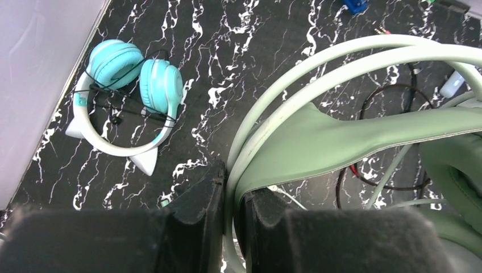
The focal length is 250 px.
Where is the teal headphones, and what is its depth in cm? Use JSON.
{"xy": [114, 69], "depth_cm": 38.6}
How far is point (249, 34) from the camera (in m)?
0.475
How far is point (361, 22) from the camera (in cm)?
48.7
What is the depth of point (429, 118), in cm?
9.9
